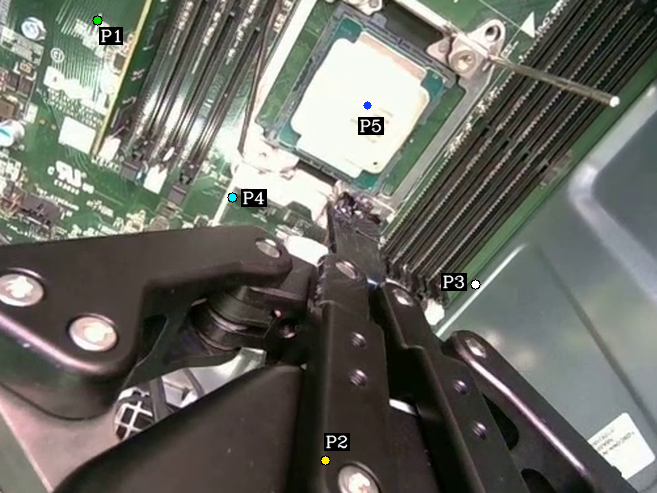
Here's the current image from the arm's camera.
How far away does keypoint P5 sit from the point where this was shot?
Approx. 0.198 m.

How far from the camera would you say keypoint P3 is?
Approx. 0.245 m.

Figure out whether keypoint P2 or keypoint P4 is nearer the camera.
Keypoint P2.

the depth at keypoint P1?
Approx. 0.190 m.

